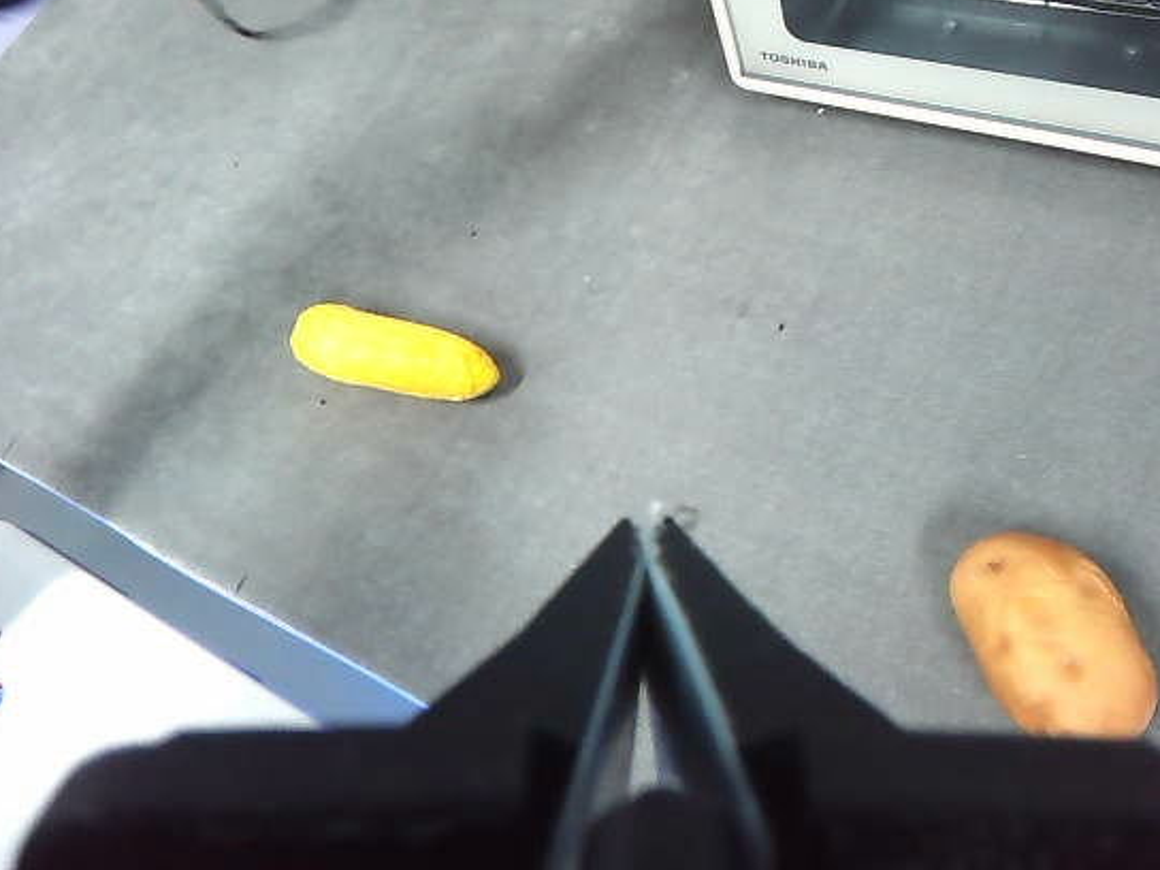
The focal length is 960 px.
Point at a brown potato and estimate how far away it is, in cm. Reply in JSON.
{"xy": [1067, 666], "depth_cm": 36.5}
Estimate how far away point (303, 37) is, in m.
0.746
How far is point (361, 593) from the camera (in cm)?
51.2
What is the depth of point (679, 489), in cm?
49.4
